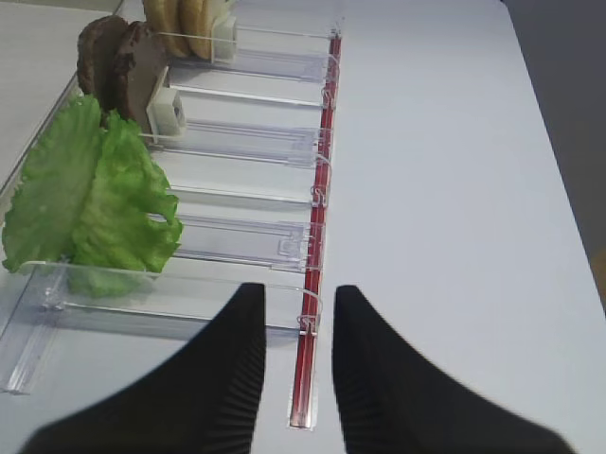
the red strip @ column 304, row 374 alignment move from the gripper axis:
0.000 m right and 0.127 m down
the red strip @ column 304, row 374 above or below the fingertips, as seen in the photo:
below
